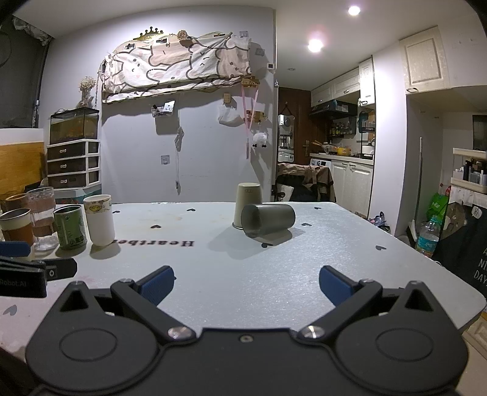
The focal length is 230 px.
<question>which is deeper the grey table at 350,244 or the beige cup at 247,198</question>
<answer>My answer is the beige cup.</answer>
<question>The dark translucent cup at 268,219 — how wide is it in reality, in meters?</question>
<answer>About 0.069 meters.</answer>
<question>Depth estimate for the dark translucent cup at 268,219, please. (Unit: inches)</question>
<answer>The camera is 18.6 inches from the dark translucent cup at 268,219.</answer>
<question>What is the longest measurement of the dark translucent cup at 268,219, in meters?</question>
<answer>0.127 meters, roughly.</answer>
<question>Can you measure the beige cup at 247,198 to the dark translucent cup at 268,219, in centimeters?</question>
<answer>Roughly 8.5 centimeters in a straight line.</answer>
